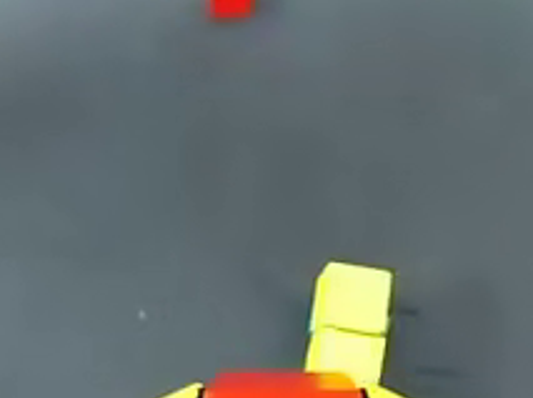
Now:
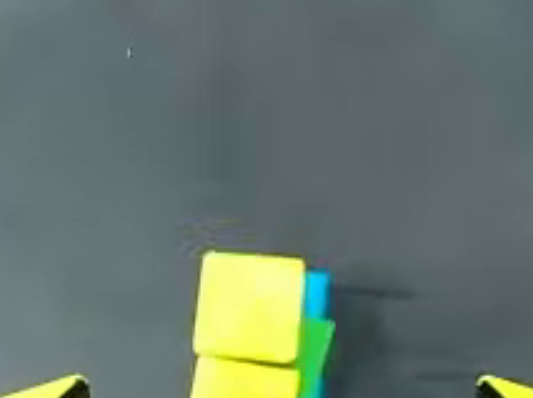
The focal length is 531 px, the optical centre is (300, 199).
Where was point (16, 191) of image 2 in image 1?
[113, 209]
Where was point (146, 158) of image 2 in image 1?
[230, 198]
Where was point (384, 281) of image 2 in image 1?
[402, 304]
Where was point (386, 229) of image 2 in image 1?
[405, 268]
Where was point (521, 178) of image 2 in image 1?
[498, 240]
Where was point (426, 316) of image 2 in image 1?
[430, 331]
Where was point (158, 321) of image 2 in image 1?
[236, 322]
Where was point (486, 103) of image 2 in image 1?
[477, 185]
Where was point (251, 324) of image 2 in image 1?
[356, 314]
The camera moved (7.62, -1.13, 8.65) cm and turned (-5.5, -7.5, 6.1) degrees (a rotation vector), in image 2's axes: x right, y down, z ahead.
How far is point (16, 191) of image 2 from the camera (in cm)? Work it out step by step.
In image 1: (113, 209)
Lens distortion: too large to triangulate
Depth by eye ≈ 25.9 cm
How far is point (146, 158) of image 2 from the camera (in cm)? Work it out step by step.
In image 1: (230, 198)
Lens distortion: small
Without the rotation = (230, 198) rotated by (5.5, 7.5, -6.1) degrees = (297, 151)
Parallax in x = 297 - 146 = 151 px
Pixels from centre = 297 - 300 = -3 px
Depth = (focal length · move right - pixels from centre · move ahead) / parallax = (531 · 7.62 - (-3) · 8.65) / 151 = (4046.22 - (-25.95)) / 151 = 4072.17 / 151 = 27.0 cm
